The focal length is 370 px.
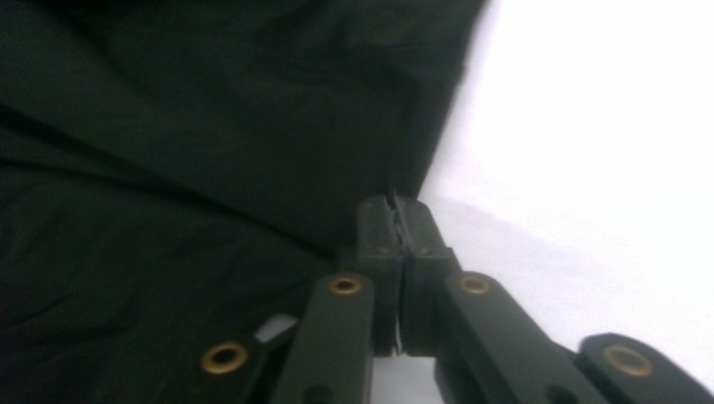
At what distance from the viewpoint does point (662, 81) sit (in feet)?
0.445

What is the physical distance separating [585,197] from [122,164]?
172 millimetres

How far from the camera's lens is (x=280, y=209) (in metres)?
0.137

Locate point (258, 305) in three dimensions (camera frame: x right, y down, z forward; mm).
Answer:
(-35, 37, 131)

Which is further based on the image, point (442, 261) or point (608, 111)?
point (608, 111)

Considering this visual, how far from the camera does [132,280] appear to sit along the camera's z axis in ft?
0.444

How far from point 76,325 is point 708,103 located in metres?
0.244

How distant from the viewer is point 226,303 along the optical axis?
5.21 inches

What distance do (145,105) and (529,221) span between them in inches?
5.94

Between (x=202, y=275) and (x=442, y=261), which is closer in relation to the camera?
(x=442, y=261)

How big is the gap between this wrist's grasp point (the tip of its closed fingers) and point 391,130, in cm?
3.7

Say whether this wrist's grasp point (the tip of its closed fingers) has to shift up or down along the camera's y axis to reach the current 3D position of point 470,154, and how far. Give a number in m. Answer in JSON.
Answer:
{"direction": "up", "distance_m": 0.024}

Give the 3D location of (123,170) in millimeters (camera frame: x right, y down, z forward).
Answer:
(-91, -12, 142)

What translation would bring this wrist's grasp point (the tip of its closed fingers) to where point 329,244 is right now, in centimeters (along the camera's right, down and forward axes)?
(-1.9, 0.9, 2.0)

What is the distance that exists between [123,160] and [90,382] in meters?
0.080

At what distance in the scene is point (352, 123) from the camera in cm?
13.4

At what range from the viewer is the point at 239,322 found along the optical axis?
12.9cm

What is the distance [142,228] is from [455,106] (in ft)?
0.405

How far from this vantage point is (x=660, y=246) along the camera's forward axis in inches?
4.76

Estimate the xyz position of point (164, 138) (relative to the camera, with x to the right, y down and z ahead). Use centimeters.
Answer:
(-7.4, -2.4, 14.1)

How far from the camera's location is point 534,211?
0.410ft

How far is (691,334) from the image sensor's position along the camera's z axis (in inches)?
4.51

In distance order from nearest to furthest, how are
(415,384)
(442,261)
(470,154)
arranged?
(442,261) → (415,384) → (470,154)

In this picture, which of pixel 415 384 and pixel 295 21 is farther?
pixel 295 21

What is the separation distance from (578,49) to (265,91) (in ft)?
0.400

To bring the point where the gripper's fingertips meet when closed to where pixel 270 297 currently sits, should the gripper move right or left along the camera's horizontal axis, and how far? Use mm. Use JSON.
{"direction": "left", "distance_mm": 40}

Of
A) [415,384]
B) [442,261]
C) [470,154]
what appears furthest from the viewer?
[470,154]
